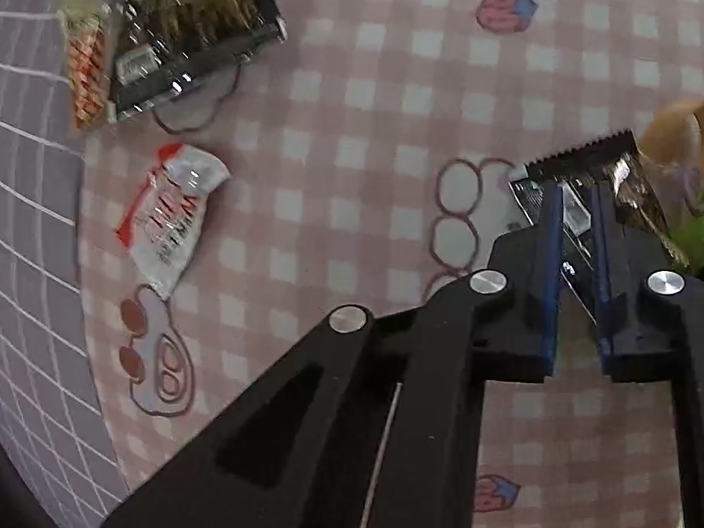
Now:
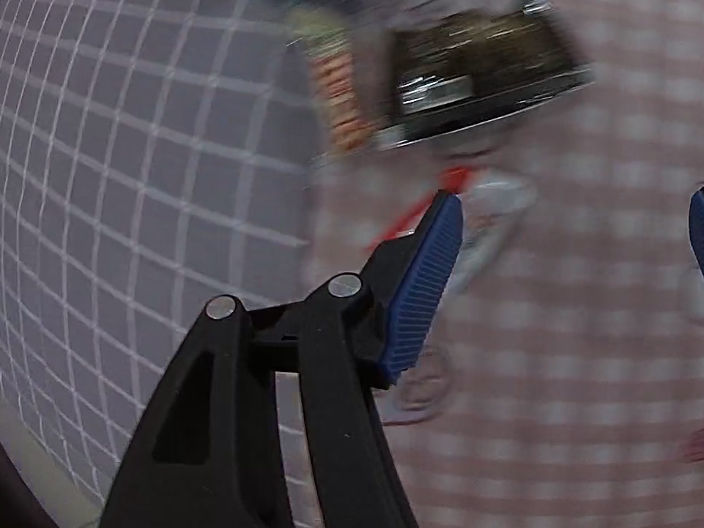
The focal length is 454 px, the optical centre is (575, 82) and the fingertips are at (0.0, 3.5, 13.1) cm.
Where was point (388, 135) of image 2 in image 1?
[110, 112]
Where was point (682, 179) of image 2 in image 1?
[418, 156]
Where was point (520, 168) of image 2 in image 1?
[226, 143]
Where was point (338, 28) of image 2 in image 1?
[99, 7]
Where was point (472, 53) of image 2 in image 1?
[165, 16]
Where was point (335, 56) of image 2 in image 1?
[87, 36]
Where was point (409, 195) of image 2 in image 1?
[139, 176]
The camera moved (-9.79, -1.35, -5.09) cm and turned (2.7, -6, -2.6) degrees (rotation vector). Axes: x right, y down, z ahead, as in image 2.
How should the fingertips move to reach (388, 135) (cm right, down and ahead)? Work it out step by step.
Same point in image 1: (110, 112)
Lens distortion: too large to triangulate
Depth by eye ≈ 18.0 cm
Right of the camera ≈ -7.9 cm
Down from the camera ≈ 2.2 cm
Offset = (right, down, depth) - fingertips = (-7.9, 2.2, 18.0) - (0.0, 3.5, 13.1) = (-7.9, -1.3, 4.9) cm
Is that point where the fingertips would close? no
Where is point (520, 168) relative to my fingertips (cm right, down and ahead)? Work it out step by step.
Same point in image 1: (226, 143)
Lens distortion: too large to triangulate
Depth by eye ≈ 20.5 cm
Right of the camera = (x - centre x) · depth / focal length = (520 - 575) · 20.5 / 454 = -2.5 cm
Down from the camera = (y - centre y) · depth / focal length = (168 - 82) · 20.5 / 454 = 3.9 cm
Offset = (right, down, depth) - fingertips = (-2.5, 3.9, 20.5) - (0.0, 3.5, 13.1) = (-2.5, 0.4, 7.4) cm
Is that point where the fingertips would close? no
